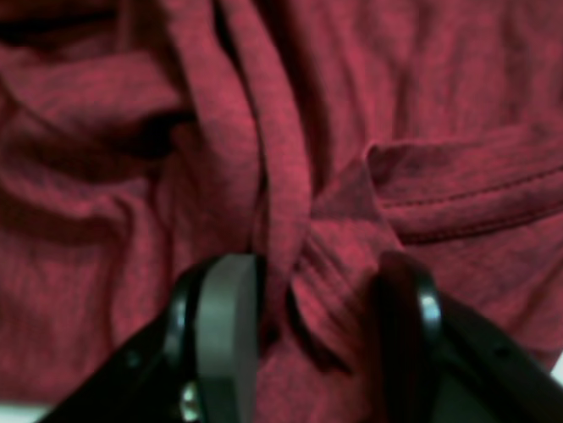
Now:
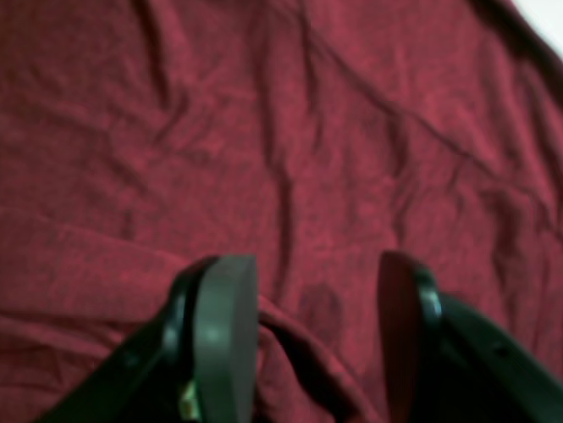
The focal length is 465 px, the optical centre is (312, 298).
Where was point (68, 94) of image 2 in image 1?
out of view
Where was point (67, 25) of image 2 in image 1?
out of view
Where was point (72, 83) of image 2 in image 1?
out of view
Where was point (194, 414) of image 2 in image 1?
on the gripper
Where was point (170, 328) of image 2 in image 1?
on the gripper
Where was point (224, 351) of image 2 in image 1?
on the gripper
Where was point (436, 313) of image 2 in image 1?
on the gripper
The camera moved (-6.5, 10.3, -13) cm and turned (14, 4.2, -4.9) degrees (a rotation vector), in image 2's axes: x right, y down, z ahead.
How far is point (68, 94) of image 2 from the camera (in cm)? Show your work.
In image 1: out of view, so can't triangulate
Estimated depth: about 23.8 cm
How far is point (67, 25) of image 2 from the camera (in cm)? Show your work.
In image 1: out of view, so can't triangulate
Estimated depth: about 24.6 cm
